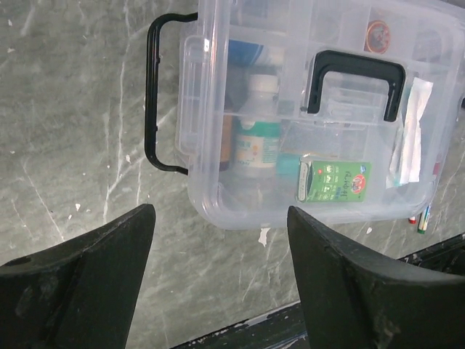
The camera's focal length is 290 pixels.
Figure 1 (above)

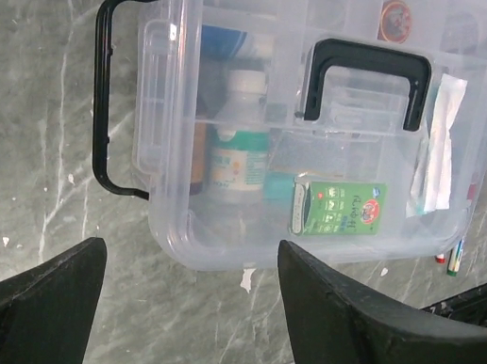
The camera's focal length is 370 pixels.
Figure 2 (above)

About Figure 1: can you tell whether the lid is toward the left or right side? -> right
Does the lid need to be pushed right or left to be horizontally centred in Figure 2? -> left
